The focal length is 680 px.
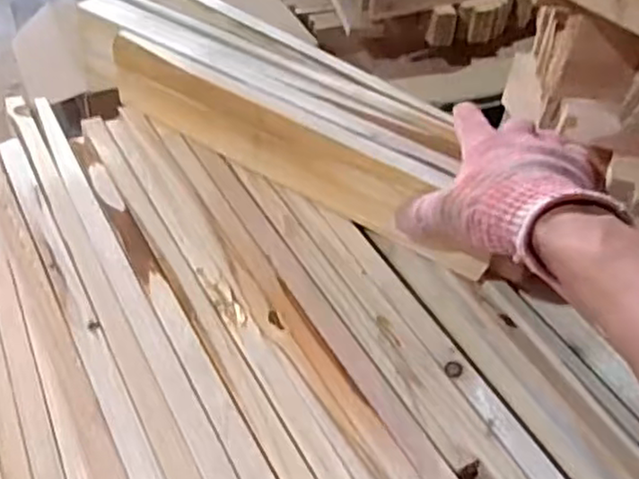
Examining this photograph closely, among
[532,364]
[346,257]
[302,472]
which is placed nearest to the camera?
[302,472]

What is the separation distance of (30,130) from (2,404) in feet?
0.80

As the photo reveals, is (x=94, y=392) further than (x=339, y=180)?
No

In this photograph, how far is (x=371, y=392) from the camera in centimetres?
44.8

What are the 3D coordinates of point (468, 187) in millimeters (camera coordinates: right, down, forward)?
(97, -34, 441)

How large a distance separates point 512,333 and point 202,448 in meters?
0.23

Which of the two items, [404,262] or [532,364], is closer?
[532,364]

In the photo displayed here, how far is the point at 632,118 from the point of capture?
430 millimetres

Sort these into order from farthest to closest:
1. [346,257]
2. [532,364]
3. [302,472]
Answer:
[346,257] → [532,364] → [302,472]

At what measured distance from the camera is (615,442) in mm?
430

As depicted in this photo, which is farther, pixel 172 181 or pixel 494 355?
pixel 172 181

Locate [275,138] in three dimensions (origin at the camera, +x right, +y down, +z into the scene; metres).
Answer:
(-0.036, -0.083, 0.555)

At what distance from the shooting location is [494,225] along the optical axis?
0.42 m

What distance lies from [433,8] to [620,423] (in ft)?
2.67

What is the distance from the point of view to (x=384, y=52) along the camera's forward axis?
1.15m

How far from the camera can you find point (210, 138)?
0.60 meters

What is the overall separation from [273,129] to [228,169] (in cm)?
6.5

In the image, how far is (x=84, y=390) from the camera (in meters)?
0.43

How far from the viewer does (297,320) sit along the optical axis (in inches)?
19.03

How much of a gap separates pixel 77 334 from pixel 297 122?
0.23 meters

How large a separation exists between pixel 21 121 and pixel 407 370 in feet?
1.33

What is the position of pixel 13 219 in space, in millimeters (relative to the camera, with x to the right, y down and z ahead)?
(-237, -16, 525)

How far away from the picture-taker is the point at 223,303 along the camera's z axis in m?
0.49
